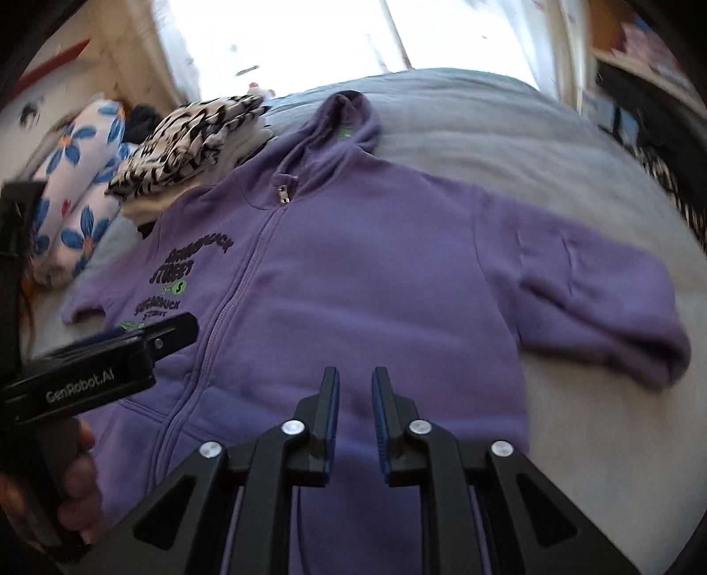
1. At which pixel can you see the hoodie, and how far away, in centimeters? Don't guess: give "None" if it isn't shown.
376,266, 23 cm
